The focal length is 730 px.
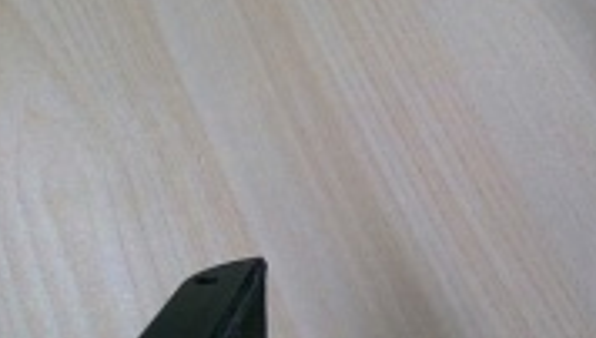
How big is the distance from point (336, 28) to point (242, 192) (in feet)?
0.15

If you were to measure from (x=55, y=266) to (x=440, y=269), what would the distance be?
0.282ft

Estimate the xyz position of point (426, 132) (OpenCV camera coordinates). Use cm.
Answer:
(3.0, -0.8, 16.6)

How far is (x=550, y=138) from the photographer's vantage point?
160mm

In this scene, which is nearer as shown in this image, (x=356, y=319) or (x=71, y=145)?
(x=356, y=319)

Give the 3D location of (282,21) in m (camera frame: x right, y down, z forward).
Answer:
(-0.003, -0.035, 0.182)

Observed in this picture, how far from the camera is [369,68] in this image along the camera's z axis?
0.17 m

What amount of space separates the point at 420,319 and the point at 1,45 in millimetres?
123

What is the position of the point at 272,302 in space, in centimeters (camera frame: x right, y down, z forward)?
(-0.5, 2.9, 15.8)

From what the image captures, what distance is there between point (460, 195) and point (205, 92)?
0.213 ft

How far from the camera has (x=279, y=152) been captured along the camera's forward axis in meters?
0.17

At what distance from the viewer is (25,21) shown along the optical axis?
195mm

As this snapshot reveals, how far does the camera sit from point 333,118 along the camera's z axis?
0.17 m

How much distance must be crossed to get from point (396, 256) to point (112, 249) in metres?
0.06

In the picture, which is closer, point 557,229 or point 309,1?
point 557,229

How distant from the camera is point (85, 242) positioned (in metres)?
0.17

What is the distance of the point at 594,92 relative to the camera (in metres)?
0.16

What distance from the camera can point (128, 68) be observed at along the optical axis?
18.5 centimetres

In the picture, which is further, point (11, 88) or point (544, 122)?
point (11, 88)

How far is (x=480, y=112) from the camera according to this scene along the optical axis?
0.17 metres

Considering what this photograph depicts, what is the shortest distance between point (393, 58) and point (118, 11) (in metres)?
0.07
